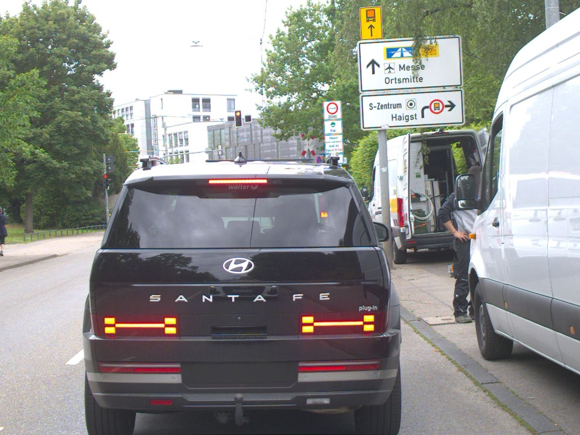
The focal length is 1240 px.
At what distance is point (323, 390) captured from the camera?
662 cm

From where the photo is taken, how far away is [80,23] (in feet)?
197

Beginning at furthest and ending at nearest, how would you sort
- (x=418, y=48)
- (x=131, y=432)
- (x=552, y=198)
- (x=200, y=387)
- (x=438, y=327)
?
(x=418, y=48) → (x=438, y=327) → (x=552, y=198) → (x=131, y=432) → (x=200, y=387)

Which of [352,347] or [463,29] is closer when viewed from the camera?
[352,347]

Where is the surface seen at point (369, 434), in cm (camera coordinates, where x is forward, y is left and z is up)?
(749, -48, -130)

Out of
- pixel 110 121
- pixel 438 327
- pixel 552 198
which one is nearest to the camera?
pixel 552 198

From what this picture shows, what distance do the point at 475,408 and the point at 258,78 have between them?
55.3 meters

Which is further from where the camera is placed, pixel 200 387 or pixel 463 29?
pixel 463 29

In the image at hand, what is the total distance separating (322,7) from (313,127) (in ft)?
20.3

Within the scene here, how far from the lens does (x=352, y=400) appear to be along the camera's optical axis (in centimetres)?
667

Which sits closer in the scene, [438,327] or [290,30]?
[438,327]

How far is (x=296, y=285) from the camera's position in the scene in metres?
6.62

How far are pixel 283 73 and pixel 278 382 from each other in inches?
2256

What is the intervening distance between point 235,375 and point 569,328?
7.51 feet

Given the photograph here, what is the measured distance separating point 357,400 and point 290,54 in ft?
189

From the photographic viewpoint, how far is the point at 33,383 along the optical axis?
1020cm

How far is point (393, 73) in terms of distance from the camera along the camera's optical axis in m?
24.0

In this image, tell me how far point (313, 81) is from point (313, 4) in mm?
3930

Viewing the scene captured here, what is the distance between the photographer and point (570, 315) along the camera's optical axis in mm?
7743

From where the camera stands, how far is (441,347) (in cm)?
1240

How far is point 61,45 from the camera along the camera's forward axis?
197 feet

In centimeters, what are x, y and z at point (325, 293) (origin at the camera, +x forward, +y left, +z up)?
(668, -19, -41)

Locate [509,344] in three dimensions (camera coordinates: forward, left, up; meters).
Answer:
(10.51, -1.85, -1.07)
